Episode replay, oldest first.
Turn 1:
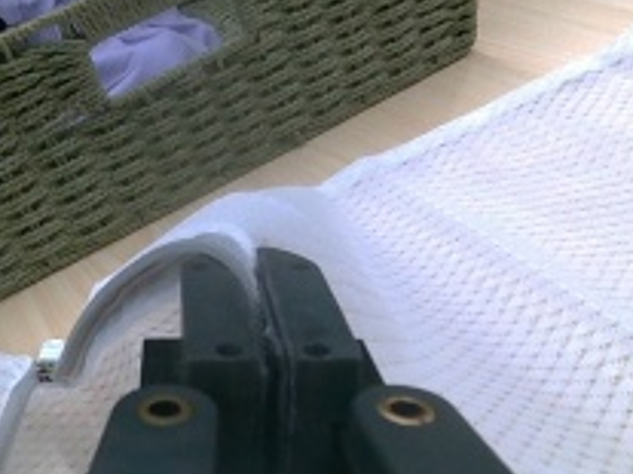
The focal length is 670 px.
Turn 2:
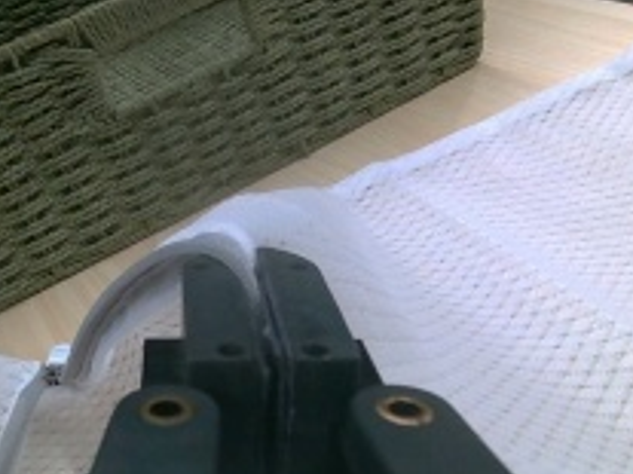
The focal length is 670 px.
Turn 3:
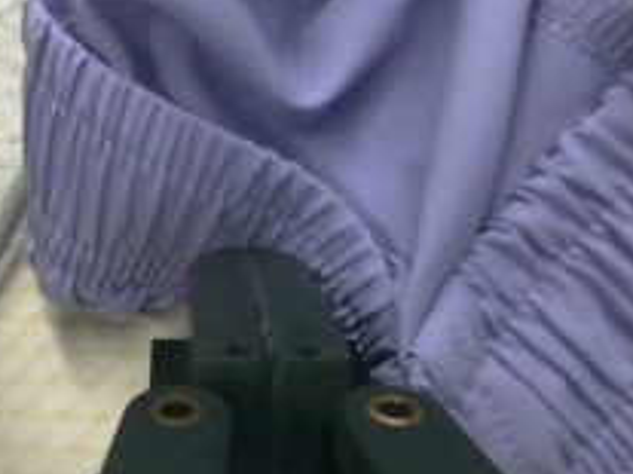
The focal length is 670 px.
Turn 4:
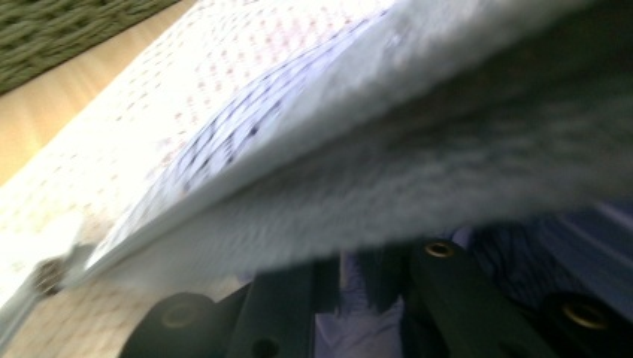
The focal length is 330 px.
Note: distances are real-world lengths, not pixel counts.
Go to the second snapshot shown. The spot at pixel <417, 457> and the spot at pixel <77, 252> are 11.6 inches apart.
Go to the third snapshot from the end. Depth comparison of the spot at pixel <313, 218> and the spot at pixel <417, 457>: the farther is the spot at pixel <313, 218>.
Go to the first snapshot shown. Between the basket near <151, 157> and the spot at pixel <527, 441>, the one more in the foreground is the spot at pixel <527, 441>.
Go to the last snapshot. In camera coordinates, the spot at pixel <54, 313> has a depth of 4.4 inches.
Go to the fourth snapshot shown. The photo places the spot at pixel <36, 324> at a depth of 4.6 inches.
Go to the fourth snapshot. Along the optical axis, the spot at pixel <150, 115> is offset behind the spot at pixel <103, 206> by 1.0 inches.
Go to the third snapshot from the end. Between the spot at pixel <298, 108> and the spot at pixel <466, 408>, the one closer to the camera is the spot at pixel <466, 408>.
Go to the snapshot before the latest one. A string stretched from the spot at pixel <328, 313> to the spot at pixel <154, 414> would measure 1.1 inches.
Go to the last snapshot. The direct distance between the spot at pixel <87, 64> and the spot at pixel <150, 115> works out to 3.2 inches.
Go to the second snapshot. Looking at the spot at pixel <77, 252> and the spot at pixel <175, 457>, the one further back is the spot at pixel <77, 252>.
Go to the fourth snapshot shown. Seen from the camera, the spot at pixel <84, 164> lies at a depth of 6.0 inches.
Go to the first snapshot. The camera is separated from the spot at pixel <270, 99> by 14.1 inches.
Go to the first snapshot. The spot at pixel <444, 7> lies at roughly 15.8 inches from the camera.
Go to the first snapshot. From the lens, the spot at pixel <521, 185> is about 12.9 inches away.
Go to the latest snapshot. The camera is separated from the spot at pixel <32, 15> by 7.0 inches.
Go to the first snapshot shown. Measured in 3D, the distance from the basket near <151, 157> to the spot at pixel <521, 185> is 6.9 inches.
